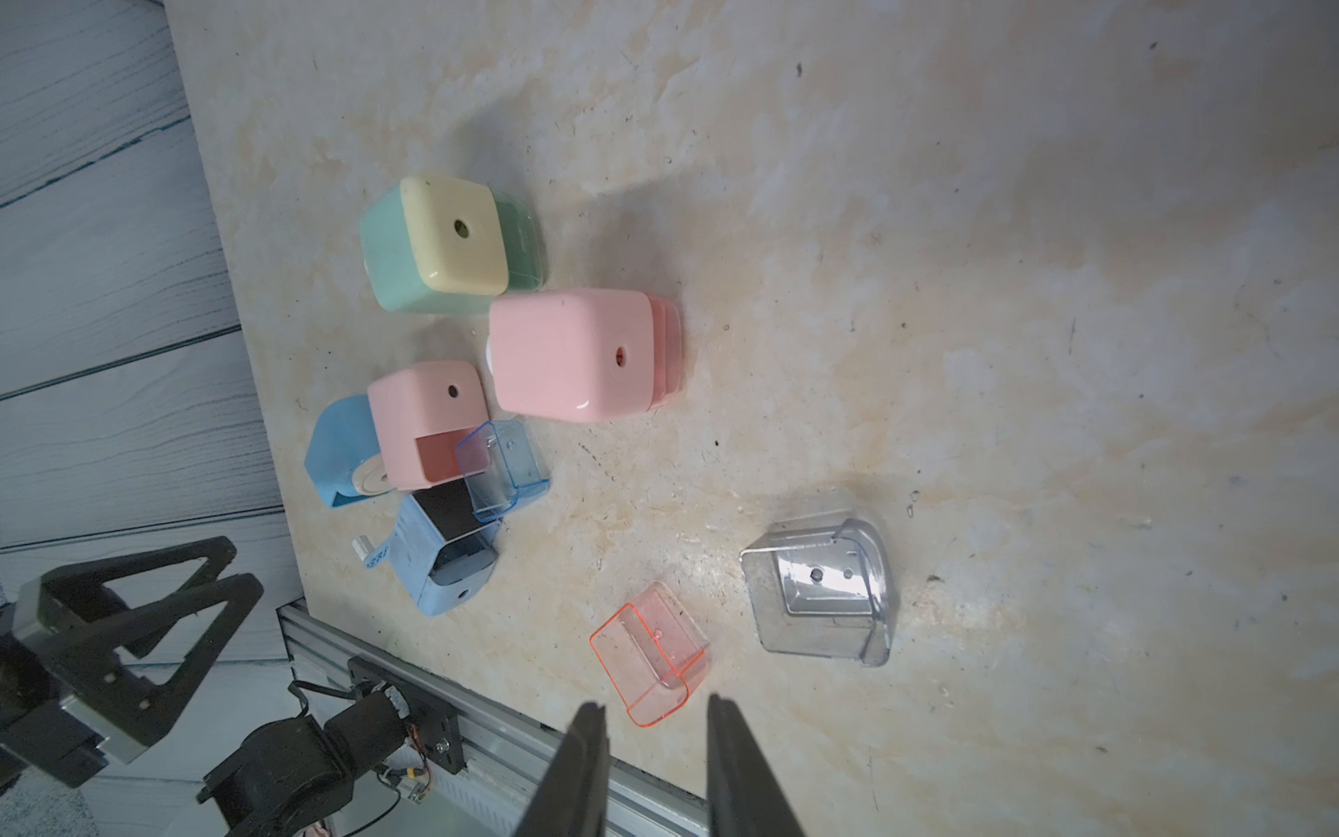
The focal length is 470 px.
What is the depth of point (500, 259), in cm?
25.9
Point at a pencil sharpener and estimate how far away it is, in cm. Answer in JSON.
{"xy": [453, 245], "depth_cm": 23.7}
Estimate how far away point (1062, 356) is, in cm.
17.1
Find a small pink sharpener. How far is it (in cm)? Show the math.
Position in the image: (429, 408)
Edges: (376, 436), (486, 410)
Size in the image = sqrt((486 - 376)^2 + (436 - 410)^2) = 113 px
Real size ≈ 7.8 cm
Distance = focal length * real size / size in the image = 470 * 7.8 / 113 = 32.4 cm
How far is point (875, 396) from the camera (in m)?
0.208
